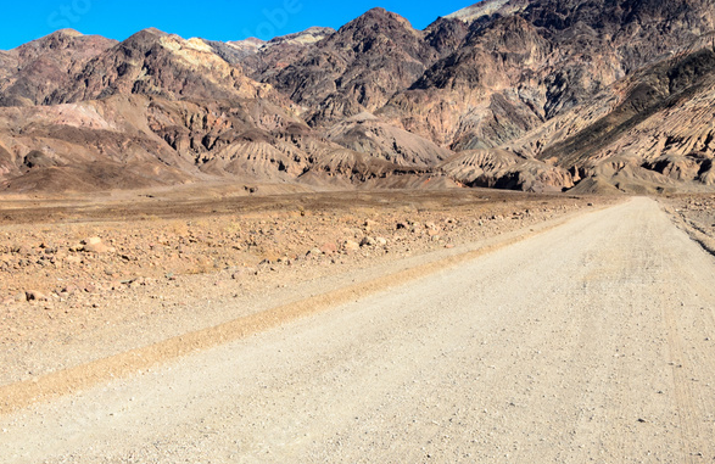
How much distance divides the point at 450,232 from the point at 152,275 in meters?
13.6

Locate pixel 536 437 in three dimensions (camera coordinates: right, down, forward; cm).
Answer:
(144, 165, 492)

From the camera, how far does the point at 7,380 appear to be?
616cm

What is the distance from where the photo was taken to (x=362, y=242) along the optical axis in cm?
1912

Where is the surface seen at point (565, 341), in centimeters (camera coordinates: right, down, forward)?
(267, 140, 785)

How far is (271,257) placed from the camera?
56.1 ft

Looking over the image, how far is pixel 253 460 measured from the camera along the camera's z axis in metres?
4.57

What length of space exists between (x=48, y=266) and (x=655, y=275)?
13229 mm

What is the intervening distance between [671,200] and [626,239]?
157 feet

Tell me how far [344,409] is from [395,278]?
7429 mm

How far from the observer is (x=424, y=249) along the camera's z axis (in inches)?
725

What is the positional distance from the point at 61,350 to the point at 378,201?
55811 millimetres

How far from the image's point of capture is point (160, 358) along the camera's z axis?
280 inches

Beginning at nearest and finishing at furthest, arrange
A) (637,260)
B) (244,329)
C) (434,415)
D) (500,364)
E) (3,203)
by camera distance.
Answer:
(434,415) < (500,364) < (244,329) < (637,260) < (3,203)

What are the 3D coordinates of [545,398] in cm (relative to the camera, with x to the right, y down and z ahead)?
(177, 157, 578)

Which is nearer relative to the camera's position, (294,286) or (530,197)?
(294,286)

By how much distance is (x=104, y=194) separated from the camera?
68831mm

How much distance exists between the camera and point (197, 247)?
57.3 feet

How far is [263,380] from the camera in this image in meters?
6.37

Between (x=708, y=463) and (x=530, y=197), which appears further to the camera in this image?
(x=530, y=197)

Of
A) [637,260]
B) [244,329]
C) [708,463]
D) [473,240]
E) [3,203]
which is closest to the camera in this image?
[708,463]

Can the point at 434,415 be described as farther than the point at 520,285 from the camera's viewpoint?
No

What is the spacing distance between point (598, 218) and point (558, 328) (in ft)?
89.6
